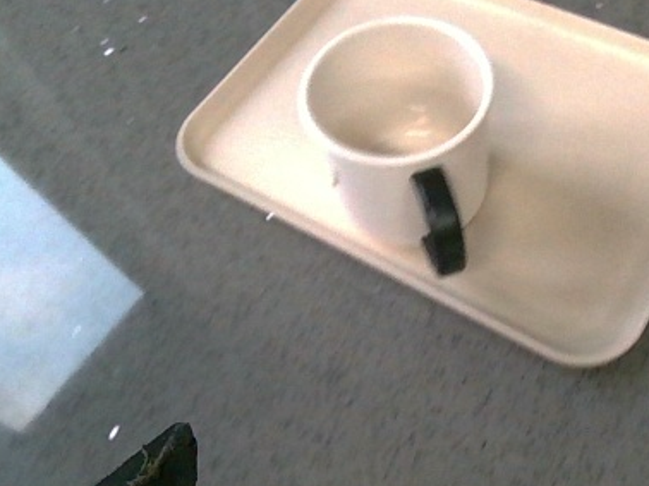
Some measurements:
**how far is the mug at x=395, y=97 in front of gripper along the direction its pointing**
28.4 centimetres.

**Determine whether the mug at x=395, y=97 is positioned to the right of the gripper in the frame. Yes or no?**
No.

